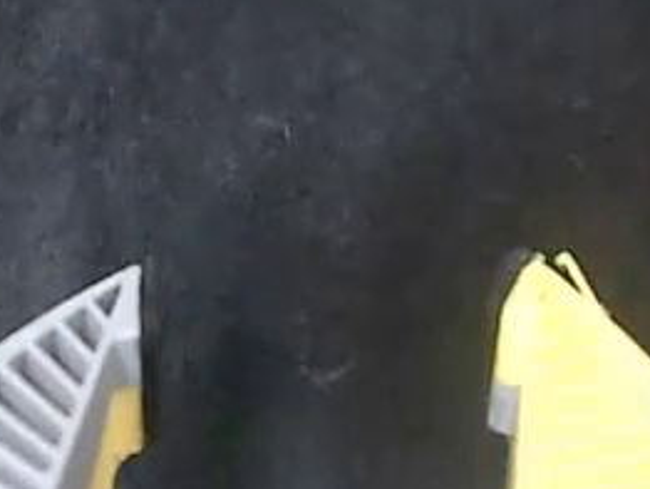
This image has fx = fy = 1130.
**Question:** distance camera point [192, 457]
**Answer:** approx. 5.6 in

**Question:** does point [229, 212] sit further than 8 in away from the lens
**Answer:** no

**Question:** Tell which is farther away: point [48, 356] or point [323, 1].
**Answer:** point [323, 1]

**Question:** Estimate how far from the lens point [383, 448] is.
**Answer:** approx. 5.7 in

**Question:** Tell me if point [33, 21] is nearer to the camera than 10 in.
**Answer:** yes

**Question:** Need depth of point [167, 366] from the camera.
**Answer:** approx. 5.5 in

